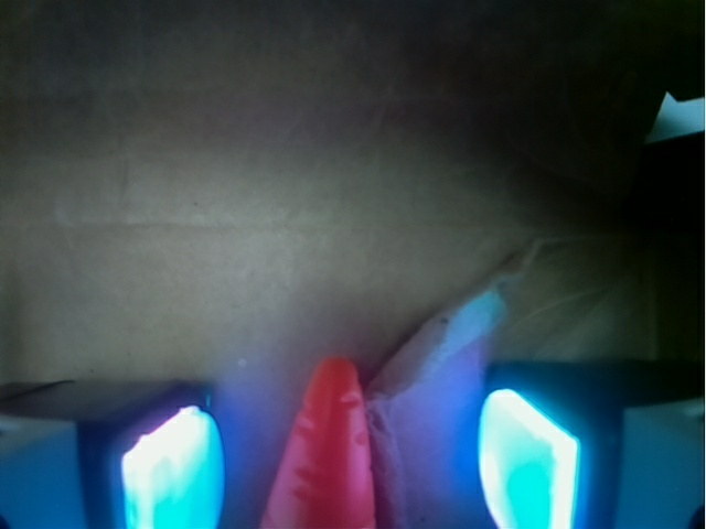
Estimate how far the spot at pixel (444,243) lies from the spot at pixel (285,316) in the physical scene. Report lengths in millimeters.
31 millimeters
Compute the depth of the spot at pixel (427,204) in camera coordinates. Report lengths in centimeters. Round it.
6 centimeters
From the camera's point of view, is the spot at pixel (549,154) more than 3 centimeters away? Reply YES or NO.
YES
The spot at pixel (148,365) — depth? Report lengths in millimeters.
61 millimeters
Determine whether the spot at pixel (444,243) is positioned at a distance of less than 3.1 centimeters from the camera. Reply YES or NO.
NO
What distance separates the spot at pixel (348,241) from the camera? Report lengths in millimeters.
63 millimeters
